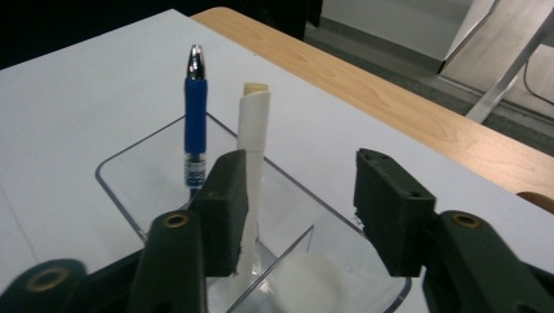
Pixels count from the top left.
Query: Can you measure the spot at pixel [537, 148] to the spot at pixel [302, 106], in centimetres?
Result: 135.4 centimeters
Query: What is the depth value of the spot at pixel [408, 134], in centimetres?
Result: 31.3 centimeters
Query: how far is the spot at pixel [472, 103] from the spot at pixel [408, 134] in real life
Answer in centimetres.
Result: 131.8 centimeters
Query: Now determine: the spot at pixel [79, 226] or the spot at pixel [540, 65], which is farther from the camera?
Result: The spot at pixel [540, 65]
Query: Distance between the spot at pixel [390, 44] and the spot at pixel [79, 226] please
Answer in centimetres.
Result: 171.3 centimeters
Query: Is the spot at pixel [390, 44] at a shallower depth than the spot at pixel [537, 148]? (yes/no)
Result: No
Query: How far from the camera would you say the spot at pixel [302, 106] is, in centimetres?
Result: 31.3 centimeters
Query: Could you estimate how far the spot at pixel [472, 103] is from the camera, in centimetres?
Result: 134.5 centimeters
